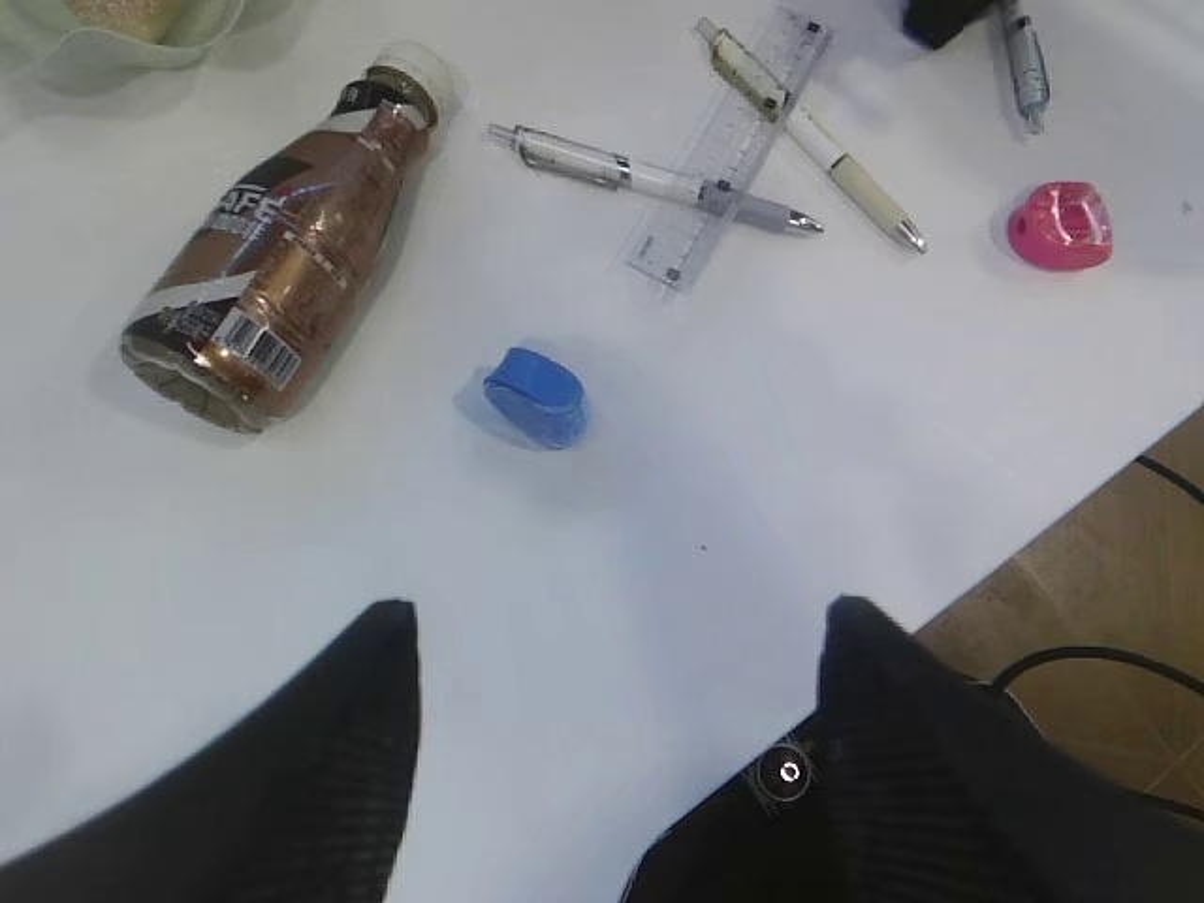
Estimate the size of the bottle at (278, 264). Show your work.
Real size ~ 16.8 cm
Edge pixels: (184, 407), (424, 47)
Size in the image = sqrt((424 - 184)**2 + (407 - 47)**2) = 433 px
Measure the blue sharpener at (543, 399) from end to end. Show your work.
Real size ~ 3.9 cm
Edge pixels: (501, 363), (581, 431)
Size in the image = sqrt((581 - 501)**2 + (431 - 363)**2) = 105 px
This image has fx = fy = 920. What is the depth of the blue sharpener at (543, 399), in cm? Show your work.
Distance from the camera = focal length * real size / size in the image = 920 * 3.9 / 105 = 34.2 cm
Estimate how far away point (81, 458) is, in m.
0.337
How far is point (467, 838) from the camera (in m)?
0.309
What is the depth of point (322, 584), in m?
0.331
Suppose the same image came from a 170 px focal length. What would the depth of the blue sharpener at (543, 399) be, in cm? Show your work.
Distance from the camera = focal length * real size / size in the image = 170 * 3.9 / 105 = 6.3 cm
